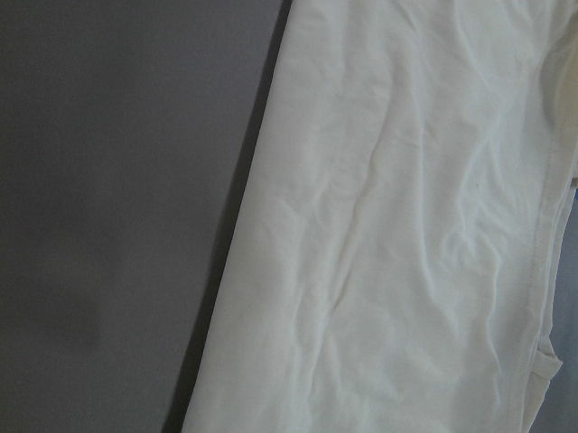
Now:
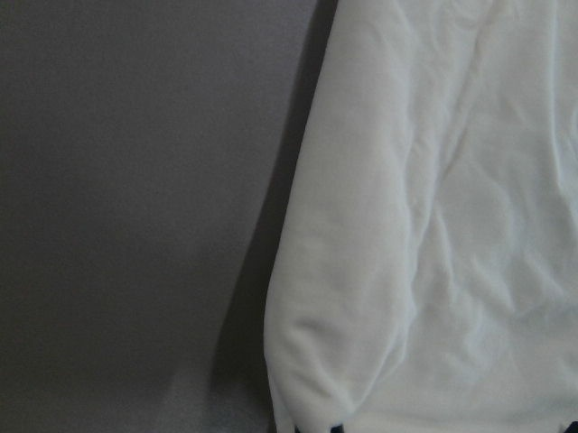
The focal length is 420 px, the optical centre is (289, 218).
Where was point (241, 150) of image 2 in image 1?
[171, 308]
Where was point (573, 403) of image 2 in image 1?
out of view
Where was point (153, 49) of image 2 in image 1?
[99, 247]
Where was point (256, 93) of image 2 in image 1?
[182, 263]
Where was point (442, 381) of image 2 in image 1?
out of view
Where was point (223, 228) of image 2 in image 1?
[157, 369]
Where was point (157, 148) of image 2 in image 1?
[104, 319]
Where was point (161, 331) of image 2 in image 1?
out of view
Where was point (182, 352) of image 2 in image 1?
out of view
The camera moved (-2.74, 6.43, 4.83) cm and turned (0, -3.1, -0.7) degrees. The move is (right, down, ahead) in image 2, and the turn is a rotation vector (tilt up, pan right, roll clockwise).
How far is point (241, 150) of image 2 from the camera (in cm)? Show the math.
Match in image 1: (171, 308)
Lens distortion: small
With the camera's turn undone = (171, 308) rotated by (0, 3.1, 0.7) degrees = (194, 305)
Parallax in y = 305 - 150 = 155 px
Pixels from centre = 305 - 218 = 87 px
Depth = (focal length * move down - pixels from centre * move ahead) / parallax = (420 * 6.43 - 87 * 4.83) / 155 = (2700.6 - 420.21) / 155 = 2280.39 / 155 = 14.7 cm
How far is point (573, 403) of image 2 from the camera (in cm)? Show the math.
Match in image 1: out of view, so can't triangulate
Depth by eye ~ 23.0 cm
